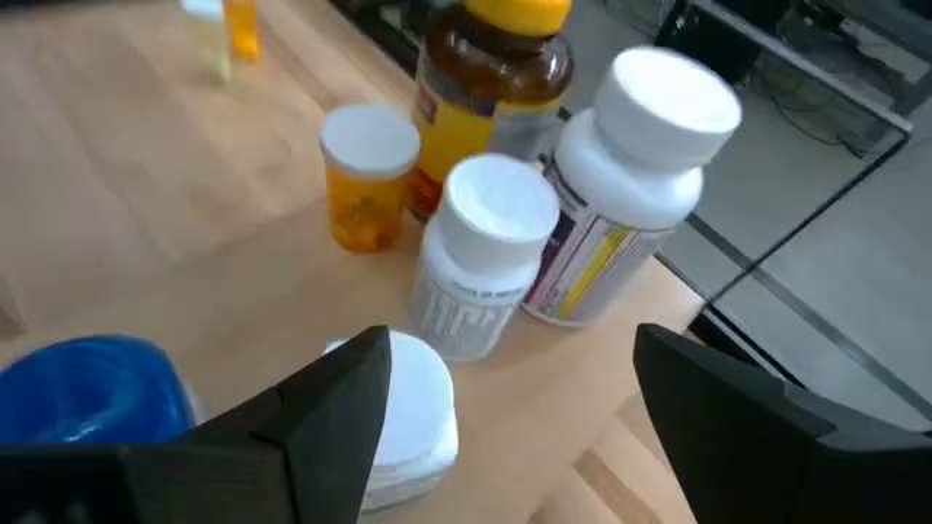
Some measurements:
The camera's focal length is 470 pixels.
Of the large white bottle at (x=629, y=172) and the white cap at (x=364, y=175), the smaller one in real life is the white cap.
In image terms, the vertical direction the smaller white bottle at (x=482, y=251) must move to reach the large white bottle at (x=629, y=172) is up.
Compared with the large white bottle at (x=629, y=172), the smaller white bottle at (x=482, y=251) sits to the left in the photo.
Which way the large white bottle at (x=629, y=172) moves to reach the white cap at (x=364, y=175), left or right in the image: left.
